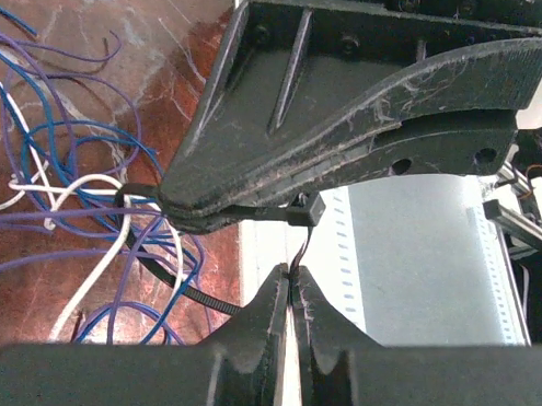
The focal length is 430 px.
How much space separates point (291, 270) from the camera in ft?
0.45

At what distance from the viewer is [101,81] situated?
0.26 meters

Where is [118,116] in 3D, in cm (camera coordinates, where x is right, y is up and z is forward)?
(-8.9, 5.0, 25.7)

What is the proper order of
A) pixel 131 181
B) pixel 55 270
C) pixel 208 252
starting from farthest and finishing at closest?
pixel 208 252, pixel 131 181, pixel 55 270

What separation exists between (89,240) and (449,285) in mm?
412

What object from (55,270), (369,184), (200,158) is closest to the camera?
(200,158)

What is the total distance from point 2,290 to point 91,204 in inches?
2.29

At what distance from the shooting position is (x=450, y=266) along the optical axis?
0.51 m

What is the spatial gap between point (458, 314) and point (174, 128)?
1.274 feet

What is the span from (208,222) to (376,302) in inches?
11.53

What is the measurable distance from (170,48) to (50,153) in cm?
12.5

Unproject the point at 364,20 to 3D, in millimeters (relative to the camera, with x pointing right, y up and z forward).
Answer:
(30, 58, 136)

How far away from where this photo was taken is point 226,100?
134 mm

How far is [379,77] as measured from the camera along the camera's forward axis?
137 millimetres

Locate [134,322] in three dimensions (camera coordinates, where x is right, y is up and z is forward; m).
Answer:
(-0.071, -0.062, 0.222)

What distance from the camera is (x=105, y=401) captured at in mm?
32

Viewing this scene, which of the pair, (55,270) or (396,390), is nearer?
(396,390)

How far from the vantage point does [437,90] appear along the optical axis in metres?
0.13

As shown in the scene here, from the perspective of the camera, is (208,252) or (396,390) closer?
(396,390)

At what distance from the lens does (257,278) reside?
292 millimetres

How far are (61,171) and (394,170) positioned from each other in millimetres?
166

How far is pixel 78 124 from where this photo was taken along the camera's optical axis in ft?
0.78

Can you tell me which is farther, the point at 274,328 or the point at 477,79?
the point at 477,79
